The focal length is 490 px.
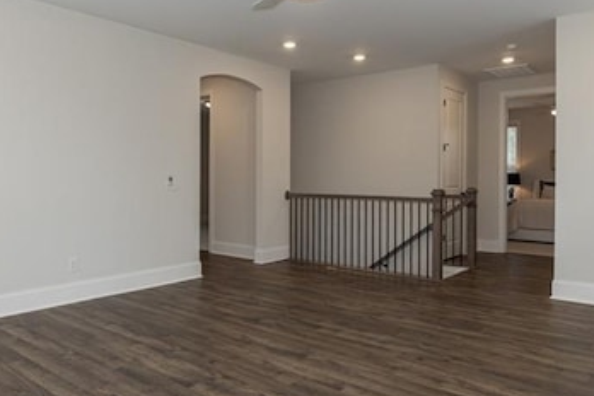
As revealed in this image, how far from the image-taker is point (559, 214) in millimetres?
4981

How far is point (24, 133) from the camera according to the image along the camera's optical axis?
4.13 metres

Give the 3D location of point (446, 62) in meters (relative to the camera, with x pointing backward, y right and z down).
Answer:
(-6.79, 2.01, -1.86)

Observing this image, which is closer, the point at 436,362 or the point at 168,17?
the point at 436,362

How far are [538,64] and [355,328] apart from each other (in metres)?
4.96

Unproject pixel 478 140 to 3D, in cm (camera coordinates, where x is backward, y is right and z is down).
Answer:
(-829, 295, -96)

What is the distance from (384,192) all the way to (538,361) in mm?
4359

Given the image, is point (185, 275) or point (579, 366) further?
point (185, 275)

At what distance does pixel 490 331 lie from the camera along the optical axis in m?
3.94

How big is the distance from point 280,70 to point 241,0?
2.83 metres

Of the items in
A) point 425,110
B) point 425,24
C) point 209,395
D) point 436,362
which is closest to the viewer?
point 209,395

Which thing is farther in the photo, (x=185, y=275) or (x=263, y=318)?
(x=185, y=275)

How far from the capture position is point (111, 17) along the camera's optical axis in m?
4.60

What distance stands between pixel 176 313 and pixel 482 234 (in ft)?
18.5

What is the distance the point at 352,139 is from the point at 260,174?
1.85 metres

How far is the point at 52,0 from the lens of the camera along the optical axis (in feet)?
13.5

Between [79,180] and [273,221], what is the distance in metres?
3.03

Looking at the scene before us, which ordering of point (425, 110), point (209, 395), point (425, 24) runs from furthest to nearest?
1. point (425, 110)
2. point (425, 24)
3. point (209, 395)

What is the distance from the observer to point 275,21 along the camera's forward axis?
4774 millimetres

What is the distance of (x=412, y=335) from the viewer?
12.5 feet

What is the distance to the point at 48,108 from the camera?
4.29 m

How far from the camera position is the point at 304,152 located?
838 cm

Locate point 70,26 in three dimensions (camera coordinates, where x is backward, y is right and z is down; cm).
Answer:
(-439, -213, -161)
